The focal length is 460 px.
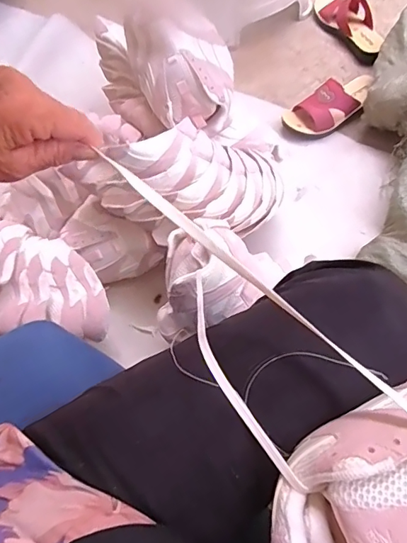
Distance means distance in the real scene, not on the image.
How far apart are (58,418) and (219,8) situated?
0.948 meters

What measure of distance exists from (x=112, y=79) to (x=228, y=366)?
27.90 inches

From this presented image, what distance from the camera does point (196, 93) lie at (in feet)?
2.334

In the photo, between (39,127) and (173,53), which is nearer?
(39,127)

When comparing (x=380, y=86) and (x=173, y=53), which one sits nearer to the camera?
(x=173, y=53)

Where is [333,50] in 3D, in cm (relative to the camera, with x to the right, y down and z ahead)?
(29.9, -51.0, 104.6)

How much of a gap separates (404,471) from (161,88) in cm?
63.6

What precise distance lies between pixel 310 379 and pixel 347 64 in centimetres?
93.6

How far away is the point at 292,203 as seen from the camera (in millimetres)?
886

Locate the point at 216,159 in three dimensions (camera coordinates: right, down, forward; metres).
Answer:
(0.019, -0.167, 0.687)

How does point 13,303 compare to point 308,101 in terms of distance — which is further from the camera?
point 308,101

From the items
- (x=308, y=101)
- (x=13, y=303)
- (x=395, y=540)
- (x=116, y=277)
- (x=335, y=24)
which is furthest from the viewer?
(x=335, y=24)

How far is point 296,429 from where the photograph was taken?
0.305m

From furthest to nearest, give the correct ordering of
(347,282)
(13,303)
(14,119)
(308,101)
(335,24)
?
1. (335,24)
2. (308,101)
3. (13,303)
4. (347,282)
5. (14,119)

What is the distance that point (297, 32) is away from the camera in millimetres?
1074

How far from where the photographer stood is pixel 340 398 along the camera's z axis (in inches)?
11.96

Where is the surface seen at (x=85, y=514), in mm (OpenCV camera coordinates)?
(-69, 141, 276)

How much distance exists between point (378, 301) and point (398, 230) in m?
0.538

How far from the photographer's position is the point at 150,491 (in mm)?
304

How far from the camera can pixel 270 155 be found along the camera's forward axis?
825mm

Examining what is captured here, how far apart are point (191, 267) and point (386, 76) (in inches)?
22.19

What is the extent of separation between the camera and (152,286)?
83.3cm

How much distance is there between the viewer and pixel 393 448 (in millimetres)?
254
